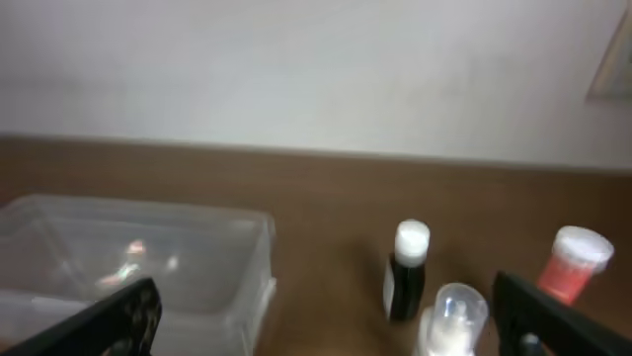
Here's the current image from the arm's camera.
farther from camera (the dark bottle seen at column 405, row 280 vs the container seen at column 84, row 243) = The container.
